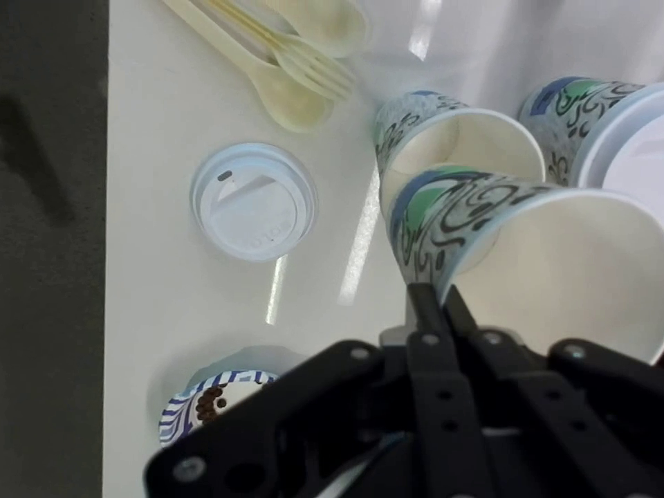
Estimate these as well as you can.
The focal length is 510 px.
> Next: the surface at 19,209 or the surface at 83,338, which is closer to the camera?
the surface at 19,209
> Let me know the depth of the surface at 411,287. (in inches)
about 6.4 inches
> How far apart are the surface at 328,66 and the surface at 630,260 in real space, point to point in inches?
about 8.7 inches
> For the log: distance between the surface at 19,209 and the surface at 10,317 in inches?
about 13.6 inches
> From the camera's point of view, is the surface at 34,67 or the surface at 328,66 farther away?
the surface at 34,67
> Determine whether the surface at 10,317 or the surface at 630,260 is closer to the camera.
the surface at 630,260
